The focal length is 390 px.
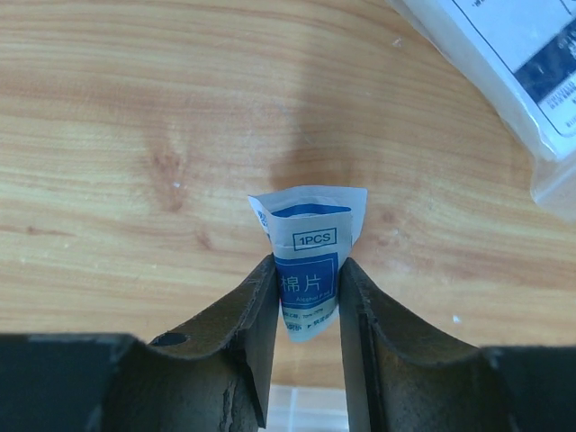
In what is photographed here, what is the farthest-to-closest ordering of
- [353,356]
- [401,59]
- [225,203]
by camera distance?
1. [225,203]
2. [401,59]
3. [353,356]

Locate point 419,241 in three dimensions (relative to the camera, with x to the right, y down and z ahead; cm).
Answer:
(5.5, 1.1, 15.9)

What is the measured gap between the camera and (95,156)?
161 mm

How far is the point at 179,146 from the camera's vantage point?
15.7cm

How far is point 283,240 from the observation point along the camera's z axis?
124 mm

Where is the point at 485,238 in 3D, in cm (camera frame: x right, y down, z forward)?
(8.2, 1.0, 15.6)

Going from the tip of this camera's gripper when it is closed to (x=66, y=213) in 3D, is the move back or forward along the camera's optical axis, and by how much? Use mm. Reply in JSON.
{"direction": "forward", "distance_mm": 22}

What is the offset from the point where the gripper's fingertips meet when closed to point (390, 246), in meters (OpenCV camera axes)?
(0.035, -0.006, 0.012)

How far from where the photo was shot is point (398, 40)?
5.36 inches

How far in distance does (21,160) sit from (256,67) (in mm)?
105

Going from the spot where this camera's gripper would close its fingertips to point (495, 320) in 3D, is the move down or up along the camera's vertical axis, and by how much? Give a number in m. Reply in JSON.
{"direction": "down", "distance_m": 0.028}

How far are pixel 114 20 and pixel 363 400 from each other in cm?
14.9

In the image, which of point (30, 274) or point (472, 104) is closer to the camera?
point (472, 104)

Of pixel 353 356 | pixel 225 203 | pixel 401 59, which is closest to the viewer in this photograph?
pixel 353 356

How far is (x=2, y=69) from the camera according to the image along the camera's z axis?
0.505 feet

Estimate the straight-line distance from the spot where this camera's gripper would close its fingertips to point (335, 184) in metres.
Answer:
0.034

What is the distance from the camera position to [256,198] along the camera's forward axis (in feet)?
0.431

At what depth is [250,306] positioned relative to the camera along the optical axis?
0.095 metres

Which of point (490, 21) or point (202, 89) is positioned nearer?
point (490, 21)

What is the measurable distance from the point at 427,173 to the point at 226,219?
8.4 centimetres

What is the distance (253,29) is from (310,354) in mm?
140

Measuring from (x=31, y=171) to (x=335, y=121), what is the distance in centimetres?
12.6

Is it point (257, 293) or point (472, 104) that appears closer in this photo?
point (257, 293)

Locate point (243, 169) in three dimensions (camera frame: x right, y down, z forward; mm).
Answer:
(-18, -18, 157)

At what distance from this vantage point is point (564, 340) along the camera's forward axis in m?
0.167

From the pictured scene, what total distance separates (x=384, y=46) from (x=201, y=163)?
3.24 inches

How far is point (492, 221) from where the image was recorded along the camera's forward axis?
0.504 feet
